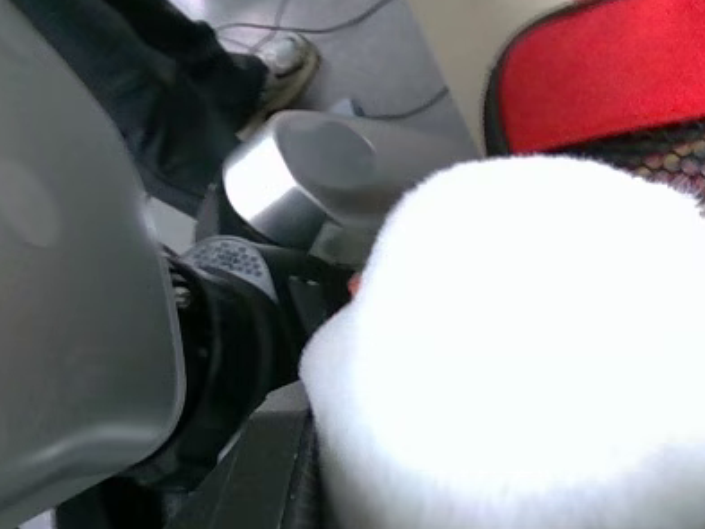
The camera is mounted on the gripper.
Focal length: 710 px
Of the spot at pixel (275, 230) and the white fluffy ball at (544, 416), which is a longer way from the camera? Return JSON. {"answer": "spot at pixel (275, 230)"}
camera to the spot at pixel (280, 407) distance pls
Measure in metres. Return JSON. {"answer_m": 0.082}
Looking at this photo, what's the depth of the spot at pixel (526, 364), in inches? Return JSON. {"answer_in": 2.6}
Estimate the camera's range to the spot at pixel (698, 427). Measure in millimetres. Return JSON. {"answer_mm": 63}
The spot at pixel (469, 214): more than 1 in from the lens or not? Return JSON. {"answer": true}
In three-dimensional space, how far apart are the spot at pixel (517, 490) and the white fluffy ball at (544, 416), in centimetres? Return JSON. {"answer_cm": 0.8}
